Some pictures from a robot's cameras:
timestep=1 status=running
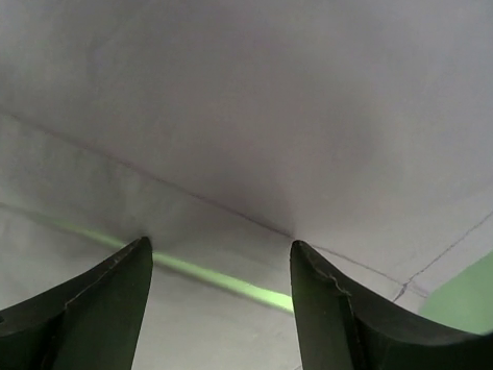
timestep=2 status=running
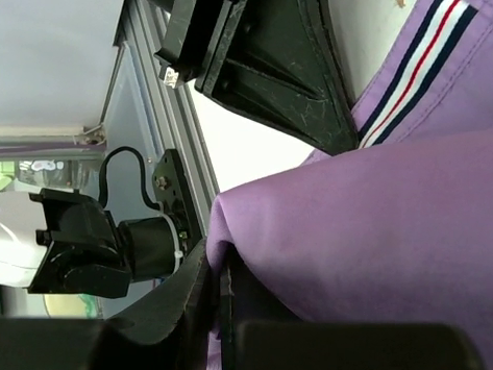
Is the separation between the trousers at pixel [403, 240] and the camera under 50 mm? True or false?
False.
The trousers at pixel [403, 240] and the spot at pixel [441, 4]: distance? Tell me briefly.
About 99 mm apart.
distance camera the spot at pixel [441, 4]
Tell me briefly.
It's 162 mm away.
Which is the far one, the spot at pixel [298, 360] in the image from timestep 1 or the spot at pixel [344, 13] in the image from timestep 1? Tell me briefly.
The spot at pixel [298, 360] in the image from timestep 1, by depth.
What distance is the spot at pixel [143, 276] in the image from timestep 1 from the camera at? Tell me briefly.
That's 137 mm.
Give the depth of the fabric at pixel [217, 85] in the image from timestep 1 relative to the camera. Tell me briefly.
Looks like 114 mm.
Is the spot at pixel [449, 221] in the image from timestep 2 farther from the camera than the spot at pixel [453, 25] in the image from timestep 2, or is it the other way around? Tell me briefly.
the spot at pixel [453, 25] in the image from timestep 2
